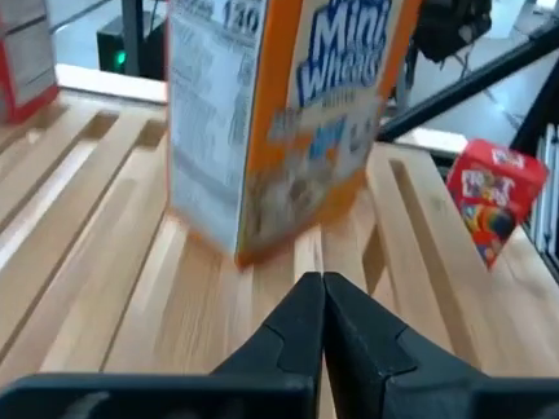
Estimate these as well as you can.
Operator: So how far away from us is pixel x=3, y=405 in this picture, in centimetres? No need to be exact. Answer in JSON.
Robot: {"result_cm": 3}
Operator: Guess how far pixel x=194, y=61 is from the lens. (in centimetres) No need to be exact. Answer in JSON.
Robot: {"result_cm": 13}
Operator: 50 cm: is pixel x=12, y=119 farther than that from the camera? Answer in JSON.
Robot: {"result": false}
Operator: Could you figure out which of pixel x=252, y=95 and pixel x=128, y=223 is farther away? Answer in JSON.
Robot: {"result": "pixel x=128, y=223"}
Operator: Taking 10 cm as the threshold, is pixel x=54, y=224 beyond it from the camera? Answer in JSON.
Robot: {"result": true}
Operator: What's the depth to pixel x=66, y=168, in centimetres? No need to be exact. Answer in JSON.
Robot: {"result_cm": 19}
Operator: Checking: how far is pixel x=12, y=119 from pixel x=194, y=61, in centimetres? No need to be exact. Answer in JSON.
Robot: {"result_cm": 13}
